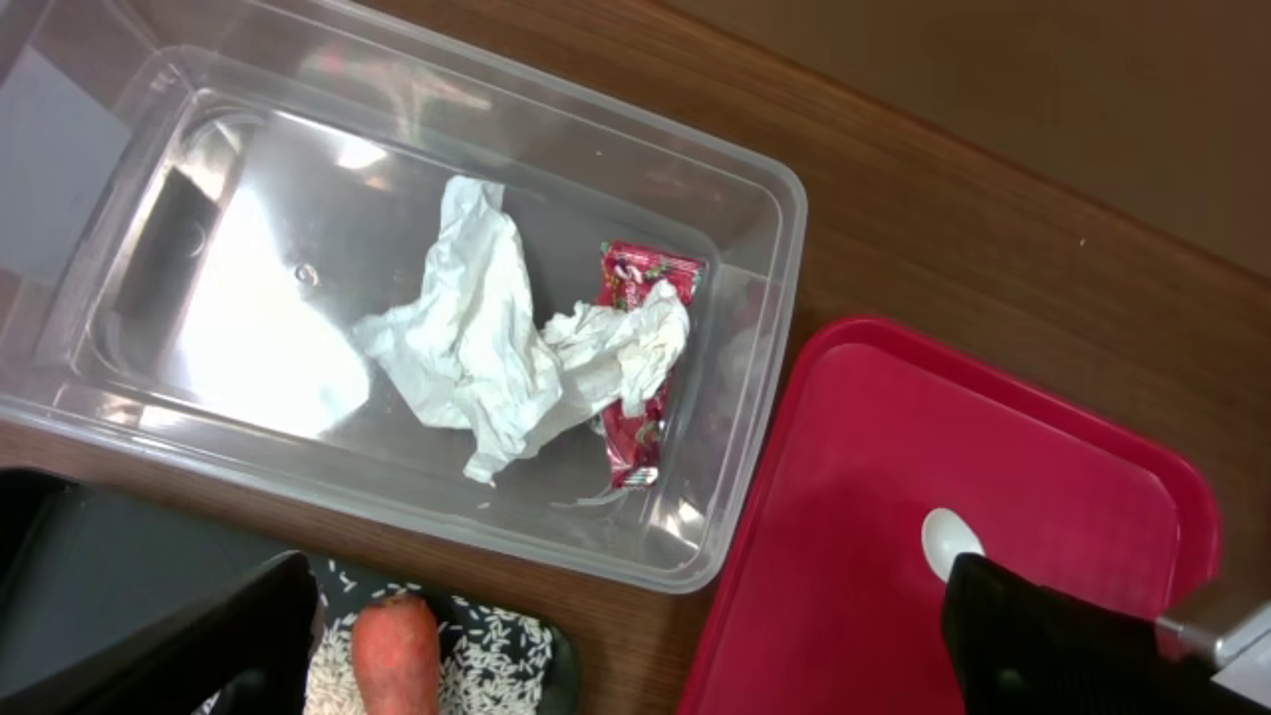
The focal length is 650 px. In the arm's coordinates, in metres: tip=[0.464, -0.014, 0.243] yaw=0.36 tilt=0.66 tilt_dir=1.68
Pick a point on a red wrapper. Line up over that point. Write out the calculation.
Red wrapper: at (646, 279)
Where the gripper would land: (544, 507)
Offset right in the picture: about 0.049 m
Offset up in the picture: about 0.119 m
Picture right, in the arm's axes = (cos(yaw), sin(yaw)) = (cos(0.36), sin(0.36)) = (0.936, 0.352)
Picture up, in the arm's axes = (-sin(yaw), cos(yaw)) = (-0.352, 0.936)
Move = offset right * picture right + offset up * picture up = 0.049 * (0.936, 0.352) + 0.119 * (-0.352, 0.936) = (0.004, 0.129) m
Goal = tip + move = (0.464, -0.014) + (0.004, 0.129) = (0.468, 0.115) m
Distance to move = sqrt(0.004^2 + 0.129^2) = 0.129 m
Already lined up (within 0.02 m)? 0.129 >= 0.02, so no
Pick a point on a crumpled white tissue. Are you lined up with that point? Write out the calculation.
Crumpled white tissue: at (477, 338)
Where the gripper would land: (544, 507)
Offset right in the picture: about -0.035 m
Offset up in the picture: about 0.082 m
Picture right, in the arm's axes = (cos(yaw), sin(yaw)) = (cos(0.36), sin(0.36)) = (0.936, 0.352)
Picture up, in the arm's axes = (-sin(yaw), cos(yaw)) = (-0.352, 0.936)
Move = offset right * picture right + offset up * picture up = -0.035 * (0.936, 0.352) + 0.082 * (-0.352, 0.936) = (-0.062, 0.064) m
Goal = tip + move = (0.464, -0.014) + (-0.062, 0.064) = (0.402, 0.050) m
Distance to move = sqrt((-0.062)^2 + 0.064^2) = 0.089 m
Lined up (within 0.02 m)? 0.089 >= 0.02, so no
